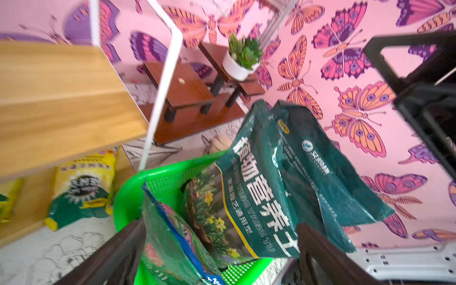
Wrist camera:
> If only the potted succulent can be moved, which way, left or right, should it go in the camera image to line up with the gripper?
left
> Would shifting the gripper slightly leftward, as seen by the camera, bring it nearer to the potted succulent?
no
